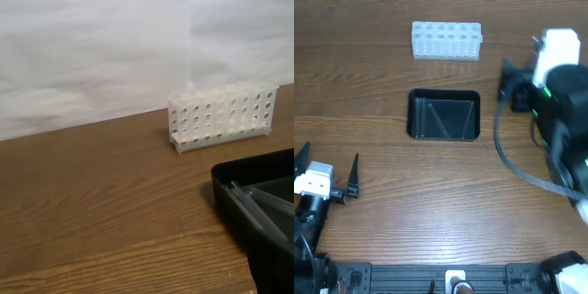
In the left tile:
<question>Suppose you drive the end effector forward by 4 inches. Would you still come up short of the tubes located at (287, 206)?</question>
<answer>Yep.</answer>
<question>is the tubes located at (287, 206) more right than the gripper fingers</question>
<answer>Yep.</answer>
